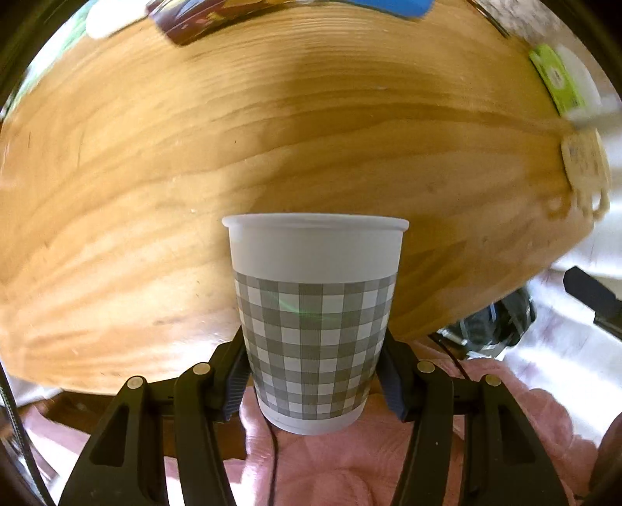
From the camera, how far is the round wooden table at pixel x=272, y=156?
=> About 13.5 centimetres.
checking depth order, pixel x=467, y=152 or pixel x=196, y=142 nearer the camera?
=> Pixel x=196, y=142, by the look of it.
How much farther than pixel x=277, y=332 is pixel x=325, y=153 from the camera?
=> Something like 6.8 centimetres.
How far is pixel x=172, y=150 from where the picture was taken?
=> Looks like 12.6 centimetres.
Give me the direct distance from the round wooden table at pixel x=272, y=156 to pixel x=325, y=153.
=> It's about 3.3 centimetres.
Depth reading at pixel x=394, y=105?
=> It's roughly 14.2 centimetres from the lens.
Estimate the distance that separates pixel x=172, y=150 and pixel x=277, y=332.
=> My estimate is 13.6 centimetres.
